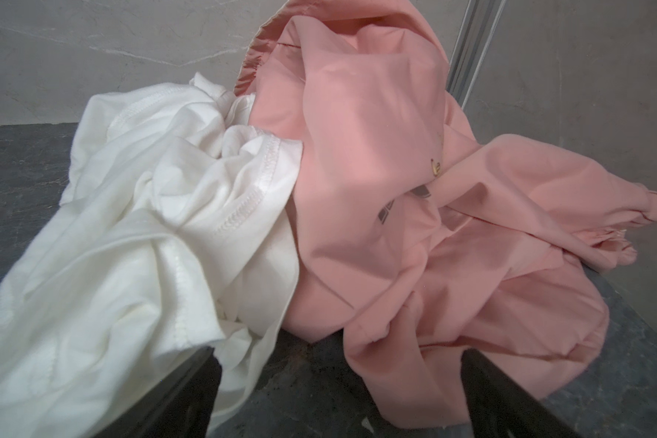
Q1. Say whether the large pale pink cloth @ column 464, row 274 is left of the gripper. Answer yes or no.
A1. no

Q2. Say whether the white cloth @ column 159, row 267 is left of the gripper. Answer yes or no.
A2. yes

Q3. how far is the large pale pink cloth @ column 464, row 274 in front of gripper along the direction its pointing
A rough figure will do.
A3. about 6 centimeters

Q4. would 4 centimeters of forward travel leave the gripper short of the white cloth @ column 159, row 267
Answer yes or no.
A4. no

